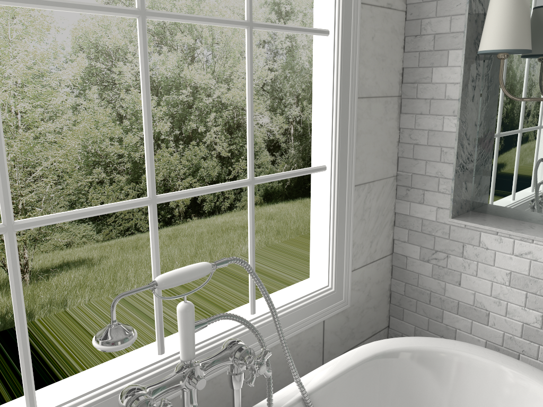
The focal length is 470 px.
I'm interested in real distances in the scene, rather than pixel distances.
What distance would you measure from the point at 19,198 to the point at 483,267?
18.3 feet

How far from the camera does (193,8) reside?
709cm

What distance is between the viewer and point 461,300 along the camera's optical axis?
2054 mm

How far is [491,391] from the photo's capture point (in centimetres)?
167

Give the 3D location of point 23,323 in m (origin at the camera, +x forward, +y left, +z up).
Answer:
(1.17, 0.62, -0.35)

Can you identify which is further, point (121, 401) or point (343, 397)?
point (343, 397)

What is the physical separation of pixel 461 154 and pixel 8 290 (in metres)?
5.87

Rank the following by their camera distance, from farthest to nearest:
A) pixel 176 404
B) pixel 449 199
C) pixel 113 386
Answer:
pixel 449 199 > pixel 176 404 > pixel 113 386

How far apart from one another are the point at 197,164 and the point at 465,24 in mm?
6044

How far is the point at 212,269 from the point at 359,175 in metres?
0.91

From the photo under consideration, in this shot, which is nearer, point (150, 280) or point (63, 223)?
point (63, 223)

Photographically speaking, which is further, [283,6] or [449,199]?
[283,6]

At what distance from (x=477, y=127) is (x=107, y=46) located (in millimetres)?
5474

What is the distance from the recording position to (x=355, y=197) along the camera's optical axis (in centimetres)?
200

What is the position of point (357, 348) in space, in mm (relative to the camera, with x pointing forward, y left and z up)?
(1778, -324, -625)

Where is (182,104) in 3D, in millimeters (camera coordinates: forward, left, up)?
(7212, 1372, 1215)

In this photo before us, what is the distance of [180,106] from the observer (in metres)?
7.19

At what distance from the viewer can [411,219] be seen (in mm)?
2177

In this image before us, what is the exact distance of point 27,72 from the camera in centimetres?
568

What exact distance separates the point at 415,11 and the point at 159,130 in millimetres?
5502

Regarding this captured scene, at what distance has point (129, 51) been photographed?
6.51 meters

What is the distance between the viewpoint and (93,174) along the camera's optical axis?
6428 millimetres

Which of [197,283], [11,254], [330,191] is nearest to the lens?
[11,254]
